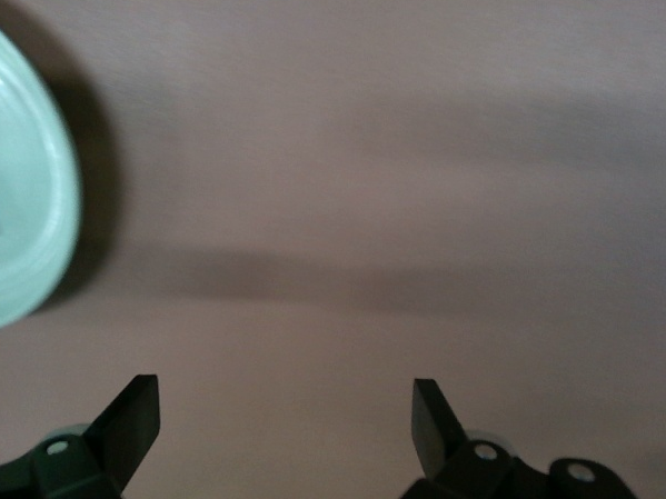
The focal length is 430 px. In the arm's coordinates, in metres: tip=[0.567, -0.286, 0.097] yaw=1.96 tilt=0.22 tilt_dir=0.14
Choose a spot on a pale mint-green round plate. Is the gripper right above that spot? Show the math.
Pale mint-green round plate: at (15, 148)
Spot straight below the gripper: (305, 288)
Error right in the image ≈ -0.159 m
Error up in the image ≈ 0.089 m
Image right, in the arm's axes = (cos(yaw), sin(yaw)) = (cos(1.96), sin(1.96)) = (-0.379, 0.925)
Image up, in the arm's axes = (-sin(yaw), cos(yaw)) = (-0.925, -0.379)
Move = error right × image right + error up × image up = -0.159 × (-0.379, 0.925) + 0.089 × (-0.925, -0.379) = (-0.022, -0.181) m
New position = tip + move = (0.567, -0.286) + (-0.022, -0.181) = (0.545, -0.467) m
Length of the move = √((-0.022)² + (-0.181)²) = 0.182 m
Lined up (within 0.02 m)? 0.182 ≥ 0.02, so no
